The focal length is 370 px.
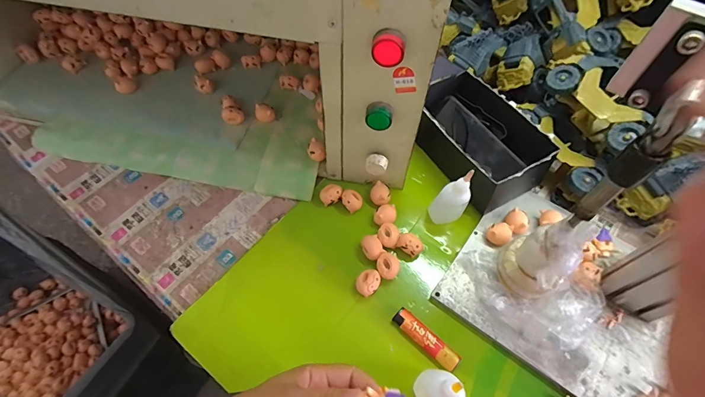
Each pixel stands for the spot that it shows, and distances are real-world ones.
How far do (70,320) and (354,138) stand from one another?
83.0 cm

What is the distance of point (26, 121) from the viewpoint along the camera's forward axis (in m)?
0.574

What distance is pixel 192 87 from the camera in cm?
58.5

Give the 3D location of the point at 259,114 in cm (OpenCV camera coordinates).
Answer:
(-14.0, -12.6, 55.2)

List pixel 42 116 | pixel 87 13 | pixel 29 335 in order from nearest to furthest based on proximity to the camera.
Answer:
pixel 42 116 < pixel 87 13 < pixel 29 335

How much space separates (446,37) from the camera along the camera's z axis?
60.1cm

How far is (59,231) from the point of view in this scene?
1.319 meters

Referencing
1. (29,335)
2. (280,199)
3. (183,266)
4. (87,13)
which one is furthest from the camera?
(29,335)

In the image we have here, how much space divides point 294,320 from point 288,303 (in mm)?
21

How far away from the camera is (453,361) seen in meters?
0.386

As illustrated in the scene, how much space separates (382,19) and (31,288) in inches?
43.68

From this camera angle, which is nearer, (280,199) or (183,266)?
(183,266)

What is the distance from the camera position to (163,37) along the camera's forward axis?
2.078 ft

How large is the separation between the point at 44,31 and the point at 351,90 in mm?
650

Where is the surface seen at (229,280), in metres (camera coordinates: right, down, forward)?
(-0.146, 0.097, 0.437)

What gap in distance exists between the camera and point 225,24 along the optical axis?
336mm

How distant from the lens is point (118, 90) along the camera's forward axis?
590 millimetres

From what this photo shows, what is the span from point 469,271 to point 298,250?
0.209 metres

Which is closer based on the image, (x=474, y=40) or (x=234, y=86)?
(x=474, y=40)

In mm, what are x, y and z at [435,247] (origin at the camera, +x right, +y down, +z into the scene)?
(104, 62, 465)

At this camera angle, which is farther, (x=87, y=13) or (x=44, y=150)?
(x=87, y=13)

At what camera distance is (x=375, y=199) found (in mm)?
479

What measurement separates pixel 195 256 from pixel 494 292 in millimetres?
360
